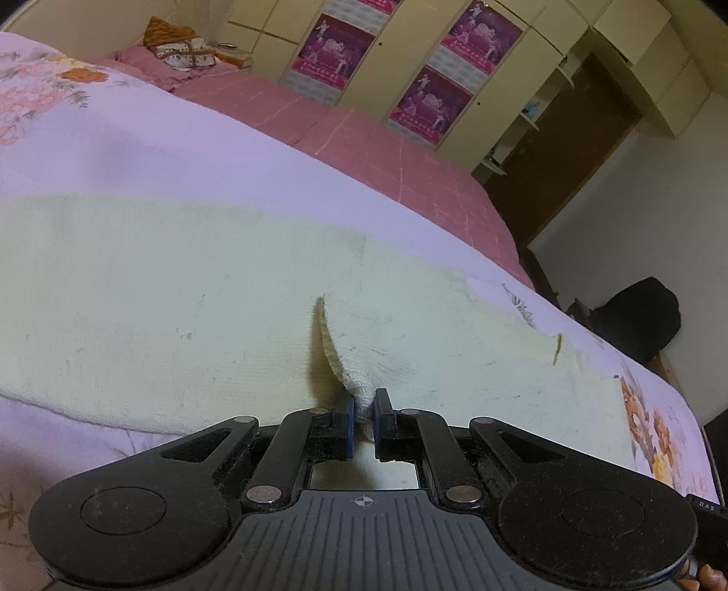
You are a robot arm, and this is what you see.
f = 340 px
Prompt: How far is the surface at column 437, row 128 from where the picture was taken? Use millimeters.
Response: Maybe 2045 mm.

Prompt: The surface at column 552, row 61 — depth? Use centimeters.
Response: 154.4 cm.

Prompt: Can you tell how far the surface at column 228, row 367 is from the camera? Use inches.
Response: 5.2 in or so.

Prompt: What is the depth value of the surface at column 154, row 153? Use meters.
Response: I'd say 0.160 m.

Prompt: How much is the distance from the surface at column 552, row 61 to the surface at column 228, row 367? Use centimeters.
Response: Estimated: 261.5 cm.

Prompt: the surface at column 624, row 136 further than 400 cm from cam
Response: no

